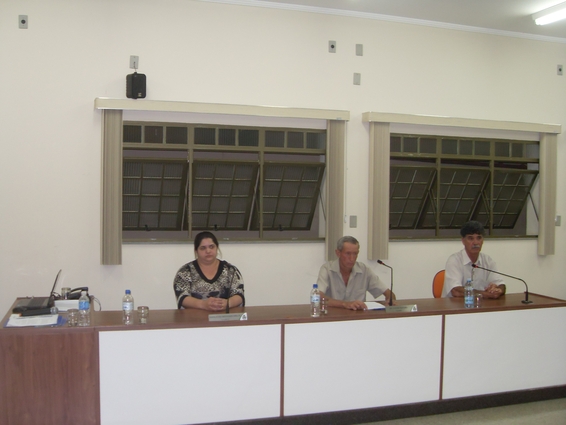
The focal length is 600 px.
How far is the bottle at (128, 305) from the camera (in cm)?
358.8
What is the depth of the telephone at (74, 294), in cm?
438.3
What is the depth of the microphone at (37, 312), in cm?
365.6
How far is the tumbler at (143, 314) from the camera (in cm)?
372.1
